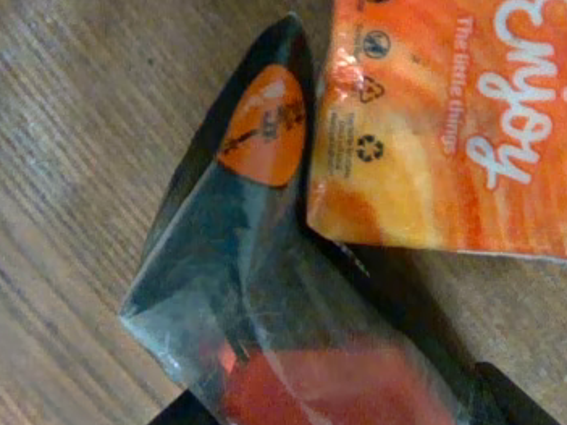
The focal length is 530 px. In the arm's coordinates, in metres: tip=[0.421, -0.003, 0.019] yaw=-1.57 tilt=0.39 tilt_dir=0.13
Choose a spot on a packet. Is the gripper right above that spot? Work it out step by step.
Packet: at (553, 75)
Spot straight below the gripper: (349, 393)
Offset right in the picture ≈ 0.031 m
Offset up in the picture ≈ 0.055 m
Picture right, in the arm's axes = (cos(yaw), sin(yaw)) = (cos(-1.57), sin(-1.57)) = (0.001, -1.000)
Picture up, in the arm's axes = (-sin(yaw), cos(yaw)) = (1.000, 0.001)
Move = offset right × picture right + offset up × picture up = 0.031 × (0.001, -1.000) + 0.055 × (1.000, 0.001) = (0.055, -0.031) m
Target = tip + move = (0.421, -0.003) + (0.055, -0.031) = (0.476, -0.034) m
Distance to move = √(0.055² + (-0.031)²) = 0.063 m
Lined up (within 0.02 m)? 0.063 ≥ 0.02, so no
